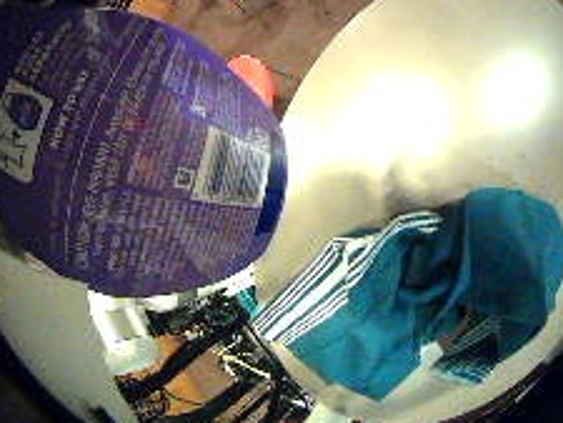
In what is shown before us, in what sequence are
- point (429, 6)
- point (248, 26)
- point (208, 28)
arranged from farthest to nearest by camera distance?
point (208, 28)
point (248, 26)
point (429, 6)

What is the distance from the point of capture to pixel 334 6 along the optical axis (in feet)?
2.723

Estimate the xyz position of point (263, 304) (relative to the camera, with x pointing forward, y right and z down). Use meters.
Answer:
(0.320, -0.030, 0.159)

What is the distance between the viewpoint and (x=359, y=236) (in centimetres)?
21.5

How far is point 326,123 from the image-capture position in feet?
0.756

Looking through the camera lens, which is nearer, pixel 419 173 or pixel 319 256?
pixel 419 173

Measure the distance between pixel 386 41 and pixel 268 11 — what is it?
1.928 meters

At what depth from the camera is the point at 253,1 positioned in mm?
1167

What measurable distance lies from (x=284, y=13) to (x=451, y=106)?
186.1 cm

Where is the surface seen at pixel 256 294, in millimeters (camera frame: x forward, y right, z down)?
(327, -43, 144)

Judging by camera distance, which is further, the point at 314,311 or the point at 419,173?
the point at 314,311

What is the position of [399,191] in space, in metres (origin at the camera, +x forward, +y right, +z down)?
(0.199, 0.138, -0.016)

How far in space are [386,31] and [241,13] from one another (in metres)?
2.258

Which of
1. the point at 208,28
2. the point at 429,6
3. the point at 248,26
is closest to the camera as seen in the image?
the point at 429,6

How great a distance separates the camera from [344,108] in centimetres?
21.4

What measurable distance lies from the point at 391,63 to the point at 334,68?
8.4cm

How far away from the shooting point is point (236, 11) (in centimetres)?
129.0

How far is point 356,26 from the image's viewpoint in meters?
0.176

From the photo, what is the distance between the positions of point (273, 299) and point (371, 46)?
41.2 centimetres

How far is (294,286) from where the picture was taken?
276mm

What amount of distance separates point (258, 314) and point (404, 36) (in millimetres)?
489

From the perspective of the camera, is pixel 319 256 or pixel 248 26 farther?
pixel 248 26

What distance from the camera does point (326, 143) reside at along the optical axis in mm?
235
